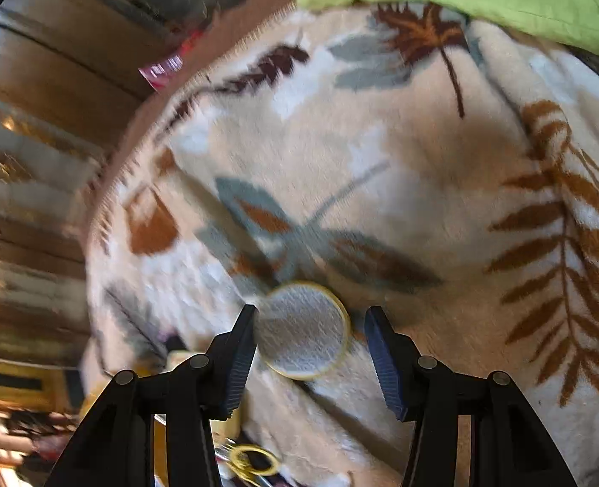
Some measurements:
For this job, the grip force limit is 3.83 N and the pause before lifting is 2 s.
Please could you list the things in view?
Gripper fingers, round yellow-rimmed object, leaf-print blanket, green material, yellow items
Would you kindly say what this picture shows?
It shows a black two-fingered gripper around a small round object with a yellow rim, above a cream blanket with a leaf pattern.
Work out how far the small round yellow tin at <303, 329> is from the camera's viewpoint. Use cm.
11.6
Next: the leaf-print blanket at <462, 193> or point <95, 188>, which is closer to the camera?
leaf-print blanket at <462, 193>
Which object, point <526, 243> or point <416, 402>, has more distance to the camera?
point <526, 243>
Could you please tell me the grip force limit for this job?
3.83 N
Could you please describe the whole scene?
Two black gripper fingers reach in from the bottom of the view, on either side of a round greyish object with a yellow rim. Below them is a cream blanket printed with brown and blue-grey leaves. Some bright green material shows at the top right, and the left side is blurry, with brown surfaces and a few yellow items.
